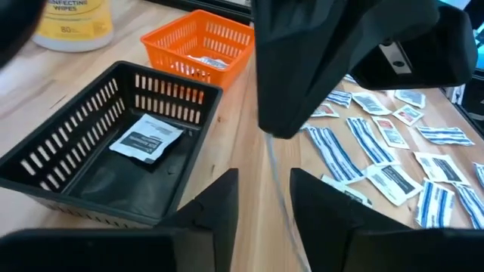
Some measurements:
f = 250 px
Query: With col = 1 - int(2 * x / width), which index would the black basket located at column 93, row 183 get, column 1 or column 0?
Result: column 1
Query: Which side of the gripper, right or left, faces away from the white packet located at column 150, row 135 in the camera image?
Result: right
Query: Pulling the white packet located at column 150, row 135 toward the side edge of the photo it's closest to: left or right?
Result: left
